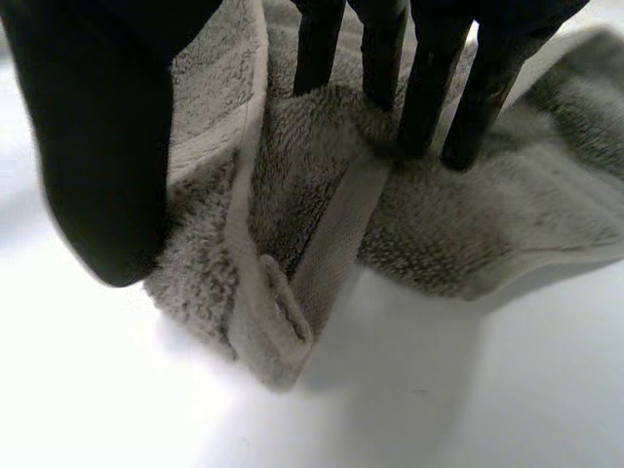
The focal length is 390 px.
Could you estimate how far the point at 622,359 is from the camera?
14.1 centimetres

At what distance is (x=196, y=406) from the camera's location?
144mm
